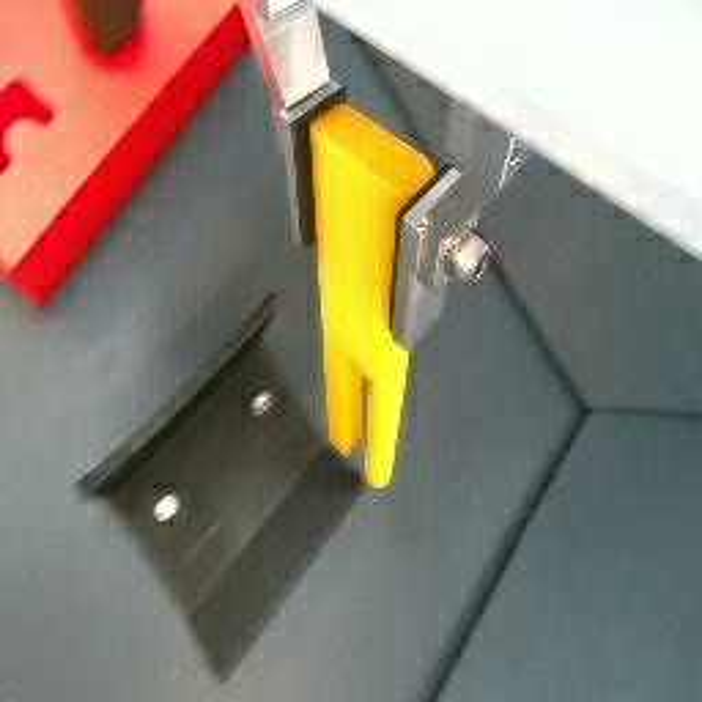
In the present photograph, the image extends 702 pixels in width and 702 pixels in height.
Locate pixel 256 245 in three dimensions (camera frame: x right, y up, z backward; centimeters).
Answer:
(-6.5, 5.9, -32.1)

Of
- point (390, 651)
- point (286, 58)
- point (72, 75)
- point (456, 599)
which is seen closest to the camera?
point (286, 58)

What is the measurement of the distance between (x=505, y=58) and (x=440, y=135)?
33.8 centimetres

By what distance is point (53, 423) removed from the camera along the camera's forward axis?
0.255 m

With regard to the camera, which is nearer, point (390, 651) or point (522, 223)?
point (390, 651)

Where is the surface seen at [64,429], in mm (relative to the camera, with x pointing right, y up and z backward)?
(-169, -36, -257)

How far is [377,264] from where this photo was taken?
0.441ft

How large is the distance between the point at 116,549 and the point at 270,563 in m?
0.092

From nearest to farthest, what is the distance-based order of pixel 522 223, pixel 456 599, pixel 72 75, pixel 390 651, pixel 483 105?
pixel 483 105 → pixel 72 75 → pixel 390 651 → pixel 456 599 → pixel 522 223

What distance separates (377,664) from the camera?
291mm

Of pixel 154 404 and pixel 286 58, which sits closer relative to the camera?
pixel 286 58

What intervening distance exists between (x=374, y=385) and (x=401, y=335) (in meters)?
0.050

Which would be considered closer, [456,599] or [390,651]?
[390,651]

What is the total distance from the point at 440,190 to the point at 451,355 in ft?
0.873

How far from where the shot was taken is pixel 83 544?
0.249 meters

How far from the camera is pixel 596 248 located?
359mm

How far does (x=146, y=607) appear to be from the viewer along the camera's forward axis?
253 millimetres

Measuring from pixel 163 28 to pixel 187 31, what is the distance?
1.5 centimetres

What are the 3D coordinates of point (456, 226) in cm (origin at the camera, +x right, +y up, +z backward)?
(2.7, 2.2, -10.1)

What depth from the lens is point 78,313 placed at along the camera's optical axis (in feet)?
0.891

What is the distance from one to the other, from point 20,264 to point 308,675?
0.249m

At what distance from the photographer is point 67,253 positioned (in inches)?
10.28

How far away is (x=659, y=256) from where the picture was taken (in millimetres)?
345
